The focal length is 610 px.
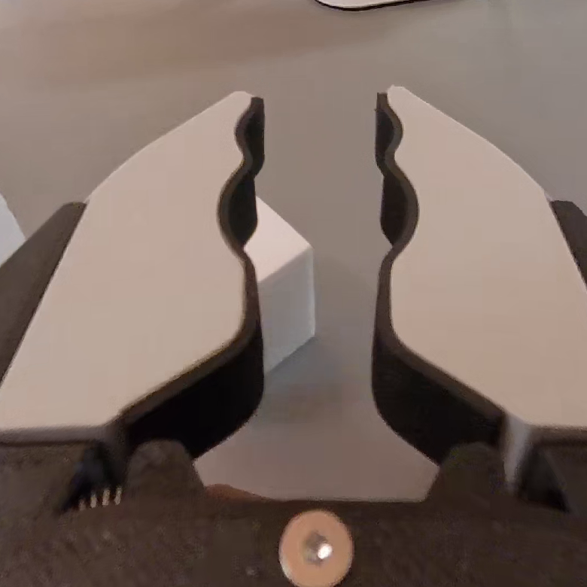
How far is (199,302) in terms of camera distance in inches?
3.16

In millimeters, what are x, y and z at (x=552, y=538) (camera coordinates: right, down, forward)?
(22, 19, 57)

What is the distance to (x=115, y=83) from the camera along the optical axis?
0.34 meters

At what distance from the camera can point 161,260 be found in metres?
0.09

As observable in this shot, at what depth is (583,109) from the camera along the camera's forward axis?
304 millimetres

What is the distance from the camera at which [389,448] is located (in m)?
0.21

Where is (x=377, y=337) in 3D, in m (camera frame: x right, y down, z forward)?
(0.011, 0.004, 0.081)

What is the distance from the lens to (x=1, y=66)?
0.36 m

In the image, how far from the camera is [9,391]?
7.3 centimetres

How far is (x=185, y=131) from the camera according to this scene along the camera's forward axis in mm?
107

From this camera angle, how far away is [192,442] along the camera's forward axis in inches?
3.09

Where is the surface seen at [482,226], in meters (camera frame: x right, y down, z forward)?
(0.028, -0.011, 0.087)
